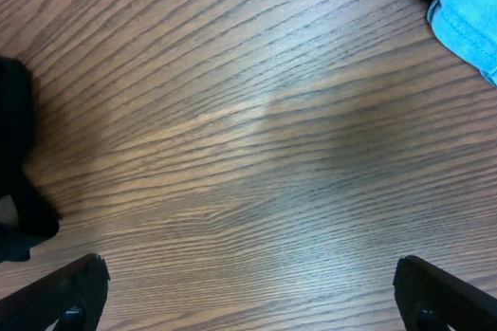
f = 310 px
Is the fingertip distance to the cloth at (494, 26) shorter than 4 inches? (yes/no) No
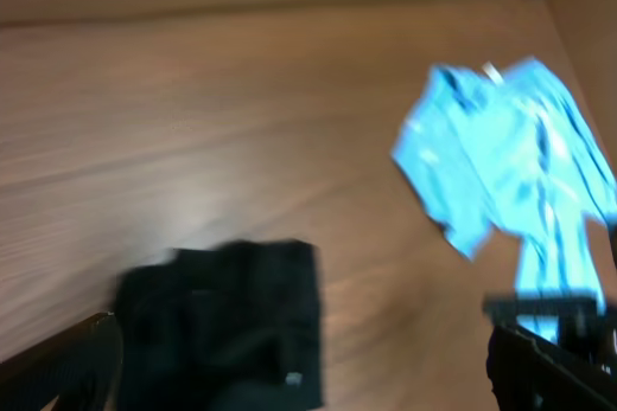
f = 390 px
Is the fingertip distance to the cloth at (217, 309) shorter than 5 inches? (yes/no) No
